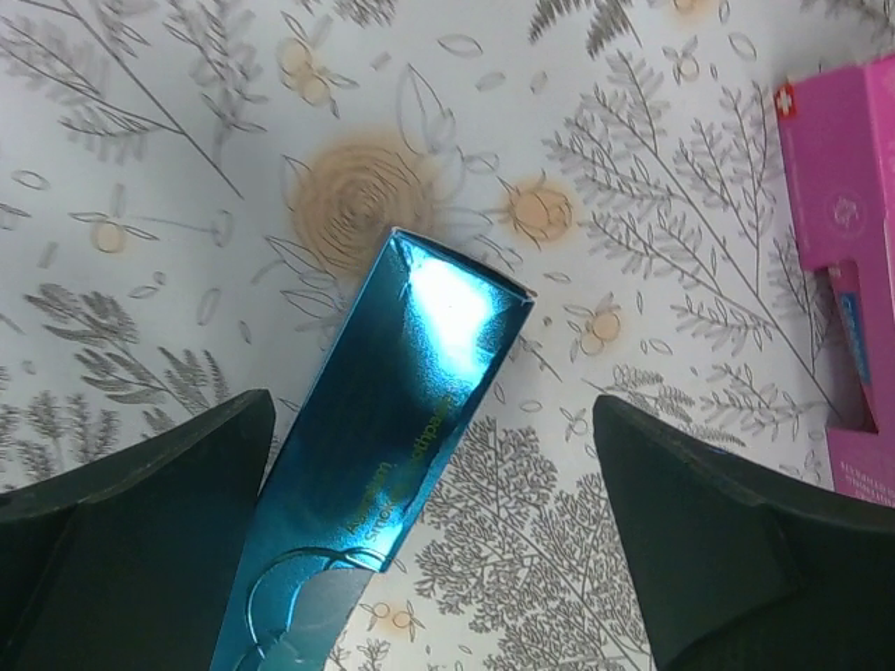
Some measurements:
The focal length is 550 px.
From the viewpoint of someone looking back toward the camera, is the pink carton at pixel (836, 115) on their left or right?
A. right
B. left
B. left
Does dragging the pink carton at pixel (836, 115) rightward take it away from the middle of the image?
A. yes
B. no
A. yes
